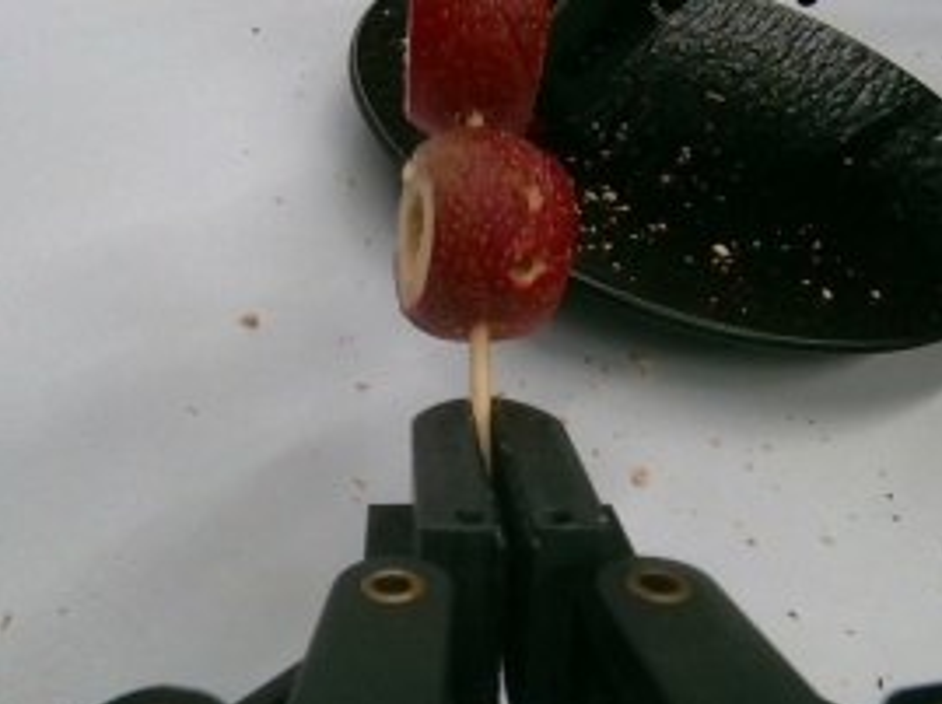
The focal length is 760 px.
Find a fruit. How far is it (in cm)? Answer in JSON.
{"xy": [488, 208], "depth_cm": 8.5}
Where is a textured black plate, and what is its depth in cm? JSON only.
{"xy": [803, 204], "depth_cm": 23.3}
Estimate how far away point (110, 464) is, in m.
0.15
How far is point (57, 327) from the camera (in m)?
0.17
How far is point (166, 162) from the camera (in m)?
0.21
